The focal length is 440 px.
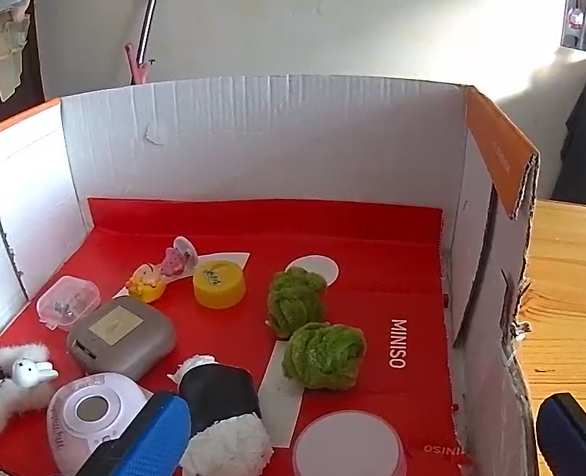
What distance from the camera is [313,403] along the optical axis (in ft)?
0.60

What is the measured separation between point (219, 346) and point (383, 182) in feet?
0.48

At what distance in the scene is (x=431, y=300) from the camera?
240 mm

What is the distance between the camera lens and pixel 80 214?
336 millimetres

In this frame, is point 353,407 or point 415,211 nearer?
point 353,407

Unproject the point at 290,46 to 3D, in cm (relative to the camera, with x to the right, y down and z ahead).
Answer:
(-2.2, -50.0, 106.2)

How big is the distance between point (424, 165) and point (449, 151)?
0.73 inches

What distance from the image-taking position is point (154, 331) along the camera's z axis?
0.21 meters

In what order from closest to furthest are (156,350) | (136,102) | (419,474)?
(419,474) → (156,350) → (136,102)

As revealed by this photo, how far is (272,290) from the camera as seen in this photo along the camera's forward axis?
22.3cm

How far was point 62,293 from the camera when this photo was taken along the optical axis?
10.42 inches

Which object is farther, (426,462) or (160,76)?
(160,76)

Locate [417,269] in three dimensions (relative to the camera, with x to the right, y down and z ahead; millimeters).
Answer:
(78, 19, 265)

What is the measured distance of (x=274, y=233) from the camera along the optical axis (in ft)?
1.01

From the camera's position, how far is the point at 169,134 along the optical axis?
0.984 feet

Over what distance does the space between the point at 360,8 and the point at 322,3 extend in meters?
0.10

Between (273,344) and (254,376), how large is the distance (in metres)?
0.02

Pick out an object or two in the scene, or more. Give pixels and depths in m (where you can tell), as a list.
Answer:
- black-and-white plush roll (223, 416)
- flat round white container (350, 462): 0.143 m
